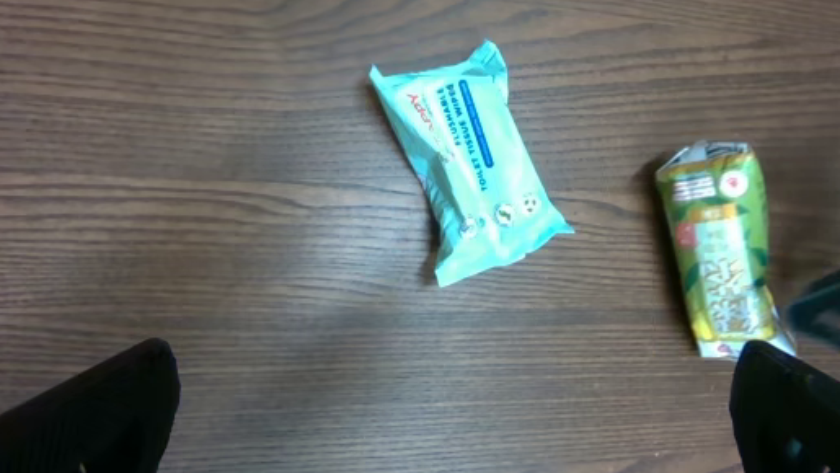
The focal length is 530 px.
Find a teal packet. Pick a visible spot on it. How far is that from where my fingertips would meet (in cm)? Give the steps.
Where the fingertips would meet: pixel (440, 370), depth ≈ 9.5 cm
Teal packet: pixel (446, 101), depth ≈ 28.6 cm
Ahead = object depth − fingertip depth = 28.6 − 9.5 = 19.1 cm
Right of the fingertips ≈ 0.1 cm
Down from the fingertips ≈ -7.7 cm
Straight-line distance = √(ahead² + right² + down²) = √(19.1² + 0.1² + (-7.7)²) = 20.6 cm
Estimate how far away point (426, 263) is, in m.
0.305
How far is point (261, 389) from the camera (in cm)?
27.6
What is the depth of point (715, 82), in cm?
37.1
